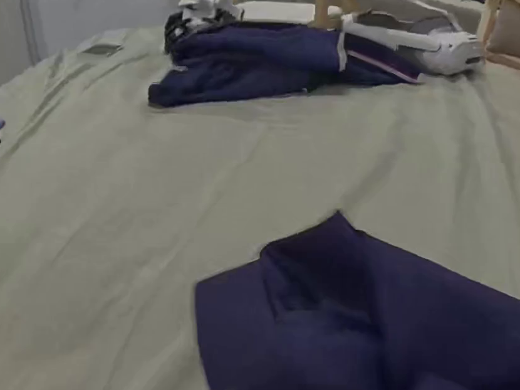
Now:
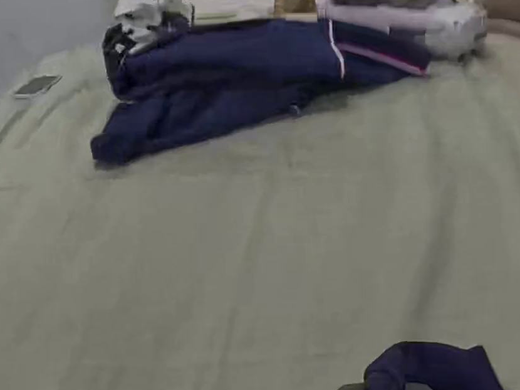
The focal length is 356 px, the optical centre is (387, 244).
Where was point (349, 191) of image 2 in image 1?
[324, 141]
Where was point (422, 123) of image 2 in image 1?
[397, 111]
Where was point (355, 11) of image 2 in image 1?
[370, 29]
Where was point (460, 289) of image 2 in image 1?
[383, 204]
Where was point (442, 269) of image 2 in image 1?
[374, 191]
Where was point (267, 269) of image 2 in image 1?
[252, 174]
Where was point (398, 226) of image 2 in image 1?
[352, 164]
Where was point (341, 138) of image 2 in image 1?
[330, 112]
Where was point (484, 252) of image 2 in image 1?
[411, 188]
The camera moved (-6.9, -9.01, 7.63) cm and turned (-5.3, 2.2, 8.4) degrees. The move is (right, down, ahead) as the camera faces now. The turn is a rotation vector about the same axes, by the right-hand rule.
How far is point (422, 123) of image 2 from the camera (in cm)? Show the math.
Same point in image 1: (397, 111)
Lens distortion: too large to triangulate
Estimated depth ≈ 35.6 cm
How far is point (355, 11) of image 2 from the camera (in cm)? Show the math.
Same point in image 1: (370, 29)
Lens distortion: too large to triangulate
Estimated depth ≈ 48.3 cm
